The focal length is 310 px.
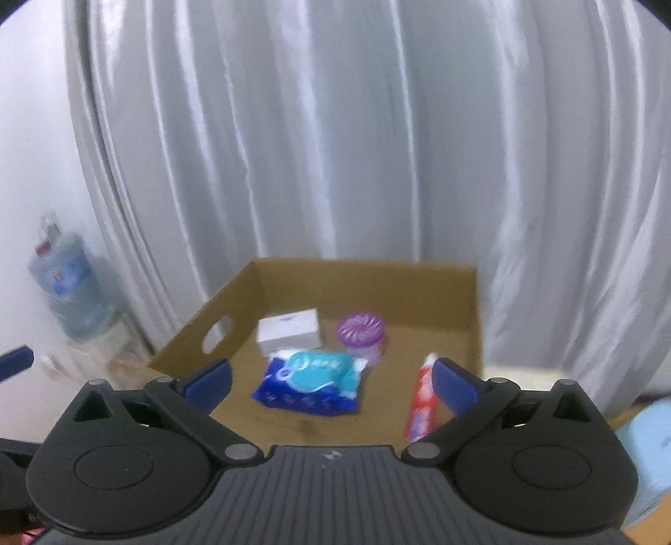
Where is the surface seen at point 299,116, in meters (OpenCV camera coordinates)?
(-0.061, -0.317, 0.514)

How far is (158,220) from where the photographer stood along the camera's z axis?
724 mm

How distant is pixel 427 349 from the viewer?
0.474 m

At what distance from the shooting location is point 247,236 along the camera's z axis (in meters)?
0.744

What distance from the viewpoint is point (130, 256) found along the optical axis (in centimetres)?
91.0

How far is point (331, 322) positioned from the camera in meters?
0.566

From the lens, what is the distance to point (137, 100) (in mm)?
555

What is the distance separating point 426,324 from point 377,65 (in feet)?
1.489

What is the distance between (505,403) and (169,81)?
799 mm

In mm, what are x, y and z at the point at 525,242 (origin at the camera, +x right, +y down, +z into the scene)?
(355, -84, 488)

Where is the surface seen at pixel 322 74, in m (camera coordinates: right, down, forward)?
(-0.017, -0.378, 0.458)

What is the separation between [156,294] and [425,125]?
0.968 metres

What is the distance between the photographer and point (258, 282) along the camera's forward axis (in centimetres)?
59.5

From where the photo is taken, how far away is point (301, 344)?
1.671 feet

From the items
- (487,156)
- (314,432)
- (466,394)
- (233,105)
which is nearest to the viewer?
(466,394)

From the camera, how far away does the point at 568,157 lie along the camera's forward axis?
1.273 feet

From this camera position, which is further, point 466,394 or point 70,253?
point 70,253

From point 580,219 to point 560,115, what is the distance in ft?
0.628

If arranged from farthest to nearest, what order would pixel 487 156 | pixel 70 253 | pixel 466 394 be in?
pixel 70 253
pixel 487 156
pixel 466 394

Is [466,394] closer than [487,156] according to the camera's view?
Yes

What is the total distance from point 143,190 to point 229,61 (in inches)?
16.07

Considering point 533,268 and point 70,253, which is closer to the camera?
point 533,268

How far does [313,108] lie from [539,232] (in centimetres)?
46.8
